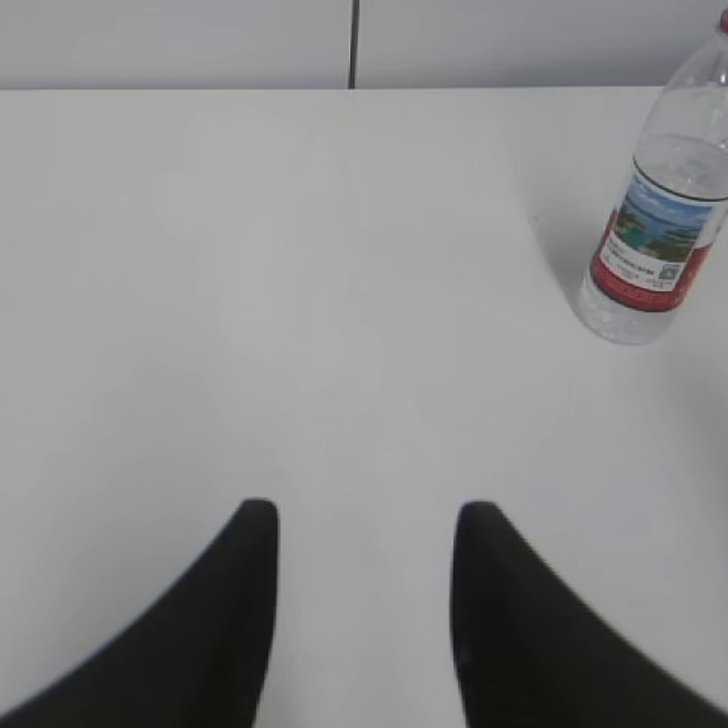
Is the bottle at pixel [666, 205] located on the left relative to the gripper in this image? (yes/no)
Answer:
No.
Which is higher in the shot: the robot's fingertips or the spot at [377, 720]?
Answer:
The robot's fingertips are higher in the shot.
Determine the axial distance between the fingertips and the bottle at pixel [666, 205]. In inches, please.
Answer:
In the gripper's forward direction, the gap from the tips to the bottle at pixel [666, 205] measures 12.4 inches.
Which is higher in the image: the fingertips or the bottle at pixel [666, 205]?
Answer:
In the image, the bottle at pixel [666, 205] appears higher than the fingertips.
